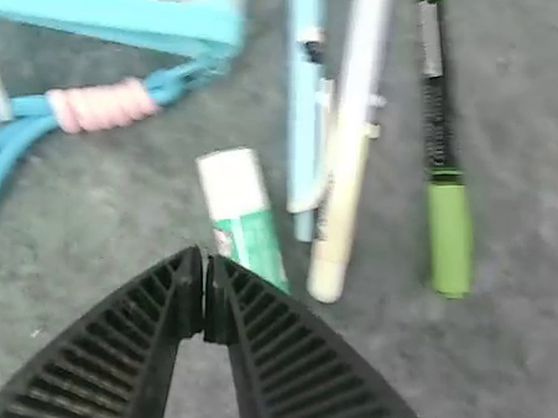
the green marker @ (434, 105) depth: 21.0 cm
the white pen @ (353, 105) depth: 20.3 cm
pixel (422, 385) depth: 21.2 cm
